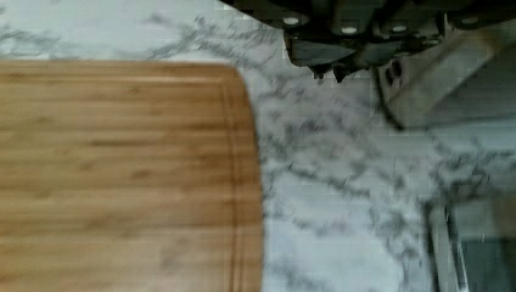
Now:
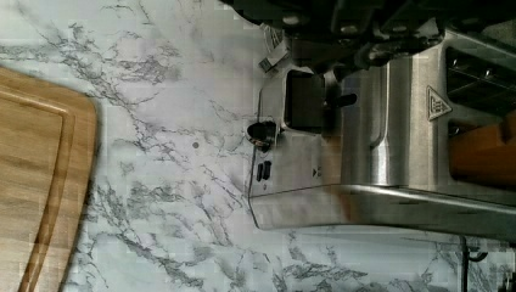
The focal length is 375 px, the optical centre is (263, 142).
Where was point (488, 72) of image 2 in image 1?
out of view
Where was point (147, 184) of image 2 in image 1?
[295, 123]
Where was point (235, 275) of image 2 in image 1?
[394, 179]
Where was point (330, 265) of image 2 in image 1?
[477, 154]
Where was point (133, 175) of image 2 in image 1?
[282, 119]
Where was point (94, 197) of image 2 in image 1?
[260, 143]
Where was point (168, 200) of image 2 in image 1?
[315, 132]
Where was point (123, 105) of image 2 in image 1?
[255, 66]
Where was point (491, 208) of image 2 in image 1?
out of view
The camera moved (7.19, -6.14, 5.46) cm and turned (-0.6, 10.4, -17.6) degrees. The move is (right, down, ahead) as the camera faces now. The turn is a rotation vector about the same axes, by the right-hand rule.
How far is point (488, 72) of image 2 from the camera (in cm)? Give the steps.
Same point in image 1: out of view, so can't triangulate
Depth ≈ 27.8 cm
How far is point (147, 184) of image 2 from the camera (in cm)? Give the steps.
Same point in image 1: (295, 123)
Lens distortion: small
Without the rotation = (295, 123) rotated by (0.6, -10.4, 17.6) degrees = (233, 119)
Shift in x = 233 - 147 = 86 px
Pixels from centre = 233 - 263 = -30 px
Depth = (focal length × move right - pixels from centre × move ahead) / shift = (375 × 7.19 - (-30) × 5.46) / 86 = (2696.25 - (-163.8)) / 86 = 2860.05 / 86 = 33.3 cm
